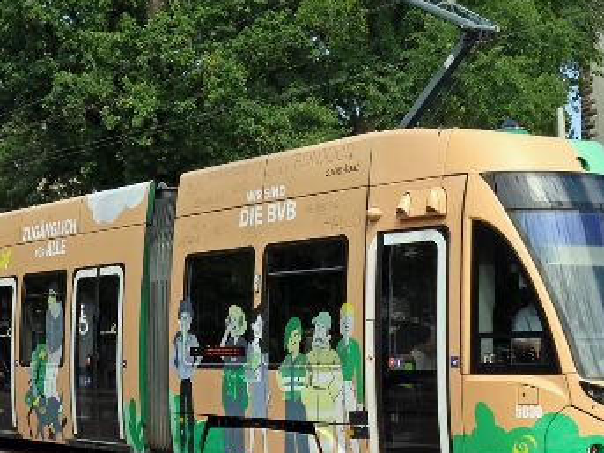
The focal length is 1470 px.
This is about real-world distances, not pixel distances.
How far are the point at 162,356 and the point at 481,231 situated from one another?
5550mm

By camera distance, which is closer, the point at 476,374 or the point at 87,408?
the point at 476,374

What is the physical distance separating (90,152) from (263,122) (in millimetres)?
4221

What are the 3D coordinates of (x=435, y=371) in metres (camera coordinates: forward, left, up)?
(12.42, -1.12, -1.21)

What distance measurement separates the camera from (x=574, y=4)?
42.0 m

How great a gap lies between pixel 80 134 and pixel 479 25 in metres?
15.0

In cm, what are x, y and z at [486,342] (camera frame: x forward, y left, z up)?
(1210, -151, -95)

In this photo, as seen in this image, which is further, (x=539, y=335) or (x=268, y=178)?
(x=268, y=178)

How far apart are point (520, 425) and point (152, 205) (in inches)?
268

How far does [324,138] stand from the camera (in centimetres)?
3354

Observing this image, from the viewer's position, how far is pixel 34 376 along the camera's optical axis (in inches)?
776

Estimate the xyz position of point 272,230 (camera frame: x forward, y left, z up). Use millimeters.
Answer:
(14742, 301, -34)

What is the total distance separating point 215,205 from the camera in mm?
15786

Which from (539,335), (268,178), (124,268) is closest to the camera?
(539,335)

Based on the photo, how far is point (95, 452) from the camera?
20.9m

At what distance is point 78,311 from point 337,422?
6140 mm

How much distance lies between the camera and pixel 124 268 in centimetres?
1766

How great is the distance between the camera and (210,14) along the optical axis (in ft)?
109

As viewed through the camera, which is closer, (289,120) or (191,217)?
(191,217)

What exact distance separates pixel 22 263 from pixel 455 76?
52.9ft

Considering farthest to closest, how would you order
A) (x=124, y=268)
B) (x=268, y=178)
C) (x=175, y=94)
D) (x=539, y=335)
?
(x=175, y=94) → (x=124, y=268) → (x=268, y=178) → (x=539, y=335)

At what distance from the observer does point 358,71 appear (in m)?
36.5

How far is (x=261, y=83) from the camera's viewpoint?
118 ft
